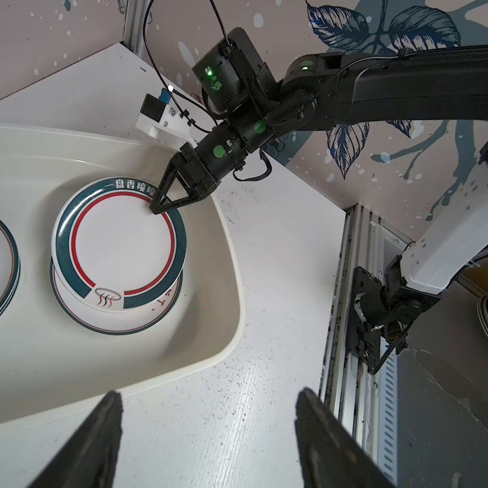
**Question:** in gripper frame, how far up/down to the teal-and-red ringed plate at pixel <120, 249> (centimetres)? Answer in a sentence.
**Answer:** It's 10.7 centimetres down.

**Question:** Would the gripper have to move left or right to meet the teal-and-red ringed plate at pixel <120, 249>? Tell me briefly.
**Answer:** Going by the photo, left.

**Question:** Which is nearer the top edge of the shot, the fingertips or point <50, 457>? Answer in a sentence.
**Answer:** The fingertips are nearer the top of the shot than point <50, 457>.

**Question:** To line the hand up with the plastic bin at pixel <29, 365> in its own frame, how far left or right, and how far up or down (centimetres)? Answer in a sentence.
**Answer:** The gripper should go 20.7 centimetres to the left and 17.9 centimetres down.

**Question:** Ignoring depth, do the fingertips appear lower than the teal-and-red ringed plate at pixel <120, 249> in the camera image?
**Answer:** Yes.

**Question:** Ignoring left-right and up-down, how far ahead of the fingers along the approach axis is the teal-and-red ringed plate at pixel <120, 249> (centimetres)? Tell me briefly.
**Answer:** 30.5 centimetres forward.

